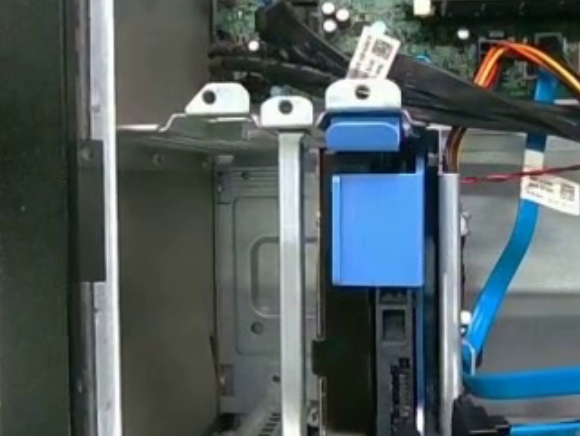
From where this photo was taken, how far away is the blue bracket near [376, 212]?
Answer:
roughly 0.167 meters
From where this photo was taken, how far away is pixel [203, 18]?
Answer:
roughly 0.297 meters
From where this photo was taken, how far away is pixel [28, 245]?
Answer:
roughly 0.165 meters
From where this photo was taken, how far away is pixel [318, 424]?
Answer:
roughly 0.177 meters
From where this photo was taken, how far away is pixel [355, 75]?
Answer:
roughly 0.241 meters
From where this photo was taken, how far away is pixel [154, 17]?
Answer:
roughly 0.238 meters
